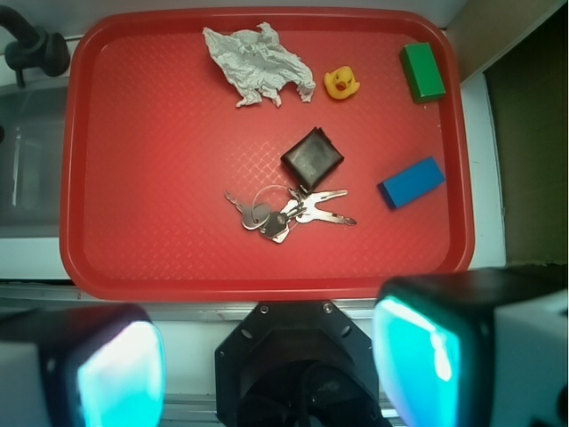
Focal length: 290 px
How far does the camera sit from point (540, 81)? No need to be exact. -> From the lens, point (540, 81) is about 25 cm away.
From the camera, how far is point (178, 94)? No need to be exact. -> From where the picture was taken, point (178, 94) is about 31 cm away.
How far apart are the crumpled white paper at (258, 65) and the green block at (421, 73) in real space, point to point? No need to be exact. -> Measured in 3D, the distance from the crumpled white paper at (258, 65) to the green block at (421, 73) is 17 cm.
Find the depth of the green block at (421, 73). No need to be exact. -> From where the picture was taken, the green block at (421, 73) is about 30 cm away.
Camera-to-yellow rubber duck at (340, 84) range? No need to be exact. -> The image puts the yellow rubber duck at (340, 84) at a depth of 30 cm.
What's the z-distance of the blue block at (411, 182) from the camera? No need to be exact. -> The blue block at (411, 182) lies at roughly 29 cm from the camera.
